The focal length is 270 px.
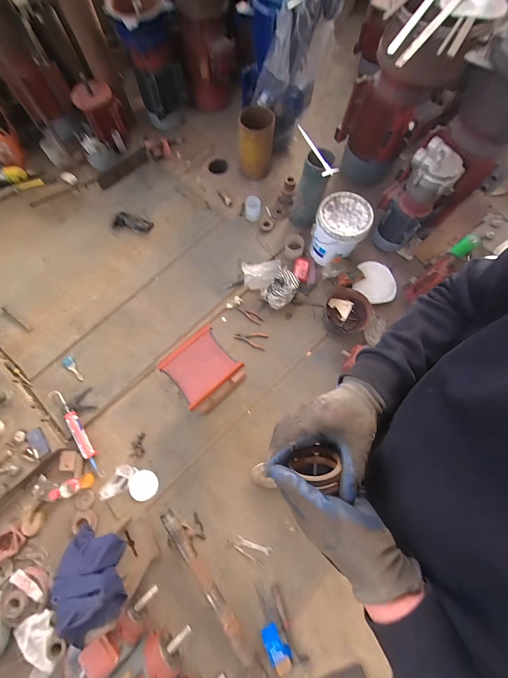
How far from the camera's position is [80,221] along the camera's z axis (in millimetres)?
1718

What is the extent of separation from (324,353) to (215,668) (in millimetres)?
1420

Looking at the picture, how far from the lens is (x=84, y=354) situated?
1421mm

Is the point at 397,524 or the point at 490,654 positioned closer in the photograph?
the point at 490,654

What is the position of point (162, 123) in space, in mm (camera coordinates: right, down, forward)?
(-626, -1472, 1811)

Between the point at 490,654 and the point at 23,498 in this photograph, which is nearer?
the point at 490,654

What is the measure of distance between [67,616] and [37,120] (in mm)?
2615

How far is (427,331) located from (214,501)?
50.24 inches

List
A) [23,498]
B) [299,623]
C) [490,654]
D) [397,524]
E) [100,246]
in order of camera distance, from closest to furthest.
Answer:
[490,654] < [397,524] < [299,623] < [23,498] < [100,246]

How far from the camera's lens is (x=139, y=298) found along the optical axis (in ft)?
5.030

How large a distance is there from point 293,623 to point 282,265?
1712 mm

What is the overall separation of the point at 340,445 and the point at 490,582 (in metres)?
0.160

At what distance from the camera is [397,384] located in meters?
0.380

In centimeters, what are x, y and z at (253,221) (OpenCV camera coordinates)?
(-0.9, -74.6, 170.3)

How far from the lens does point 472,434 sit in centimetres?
25.0

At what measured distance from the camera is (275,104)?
1628 mm

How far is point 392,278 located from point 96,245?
1.835m

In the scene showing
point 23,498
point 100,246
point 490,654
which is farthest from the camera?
point 100,246

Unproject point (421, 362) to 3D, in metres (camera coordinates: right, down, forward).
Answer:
(0.236, 0.032, 0.387)

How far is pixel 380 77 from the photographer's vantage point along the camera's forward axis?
1520mm

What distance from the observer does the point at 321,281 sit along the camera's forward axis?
1630mm

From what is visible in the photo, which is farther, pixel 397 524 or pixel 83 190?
pixel 83 190

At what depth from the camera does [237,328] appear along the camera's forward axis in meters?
1.518
